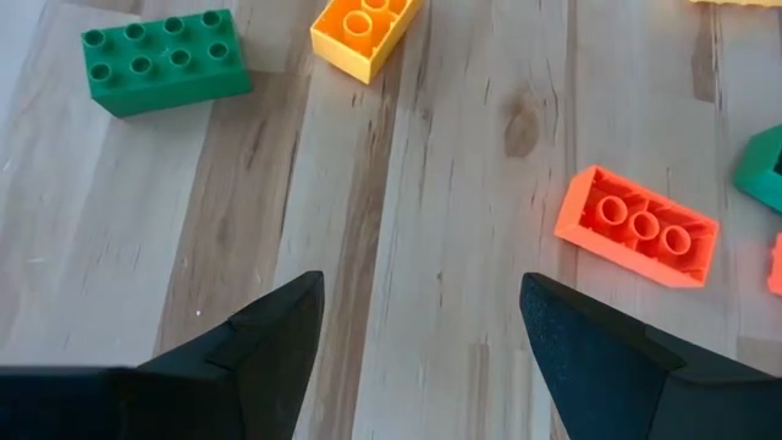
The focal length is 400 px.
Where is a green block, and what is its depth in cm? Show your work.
Location: (165, 61)
Opposite edges: (87, 77), (240, 47)
Apparent size = √((240 - 87)² + (77 - 47)²) = 156 px
True size ≈ 6.3 cm
Depth = focal length · true size / apparent size = 400 · 6.3 / 156 = 16.2 cm
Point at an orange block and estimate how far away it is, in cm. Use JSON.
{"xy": [364, 26], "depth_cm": 18.2}
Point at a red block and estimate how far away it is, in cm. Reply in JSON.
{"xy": [635, 226], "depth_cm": 18.2}
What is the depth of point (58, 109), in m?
0.180
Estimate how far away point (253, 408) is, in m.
0.064
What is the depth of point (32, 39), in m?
0.184
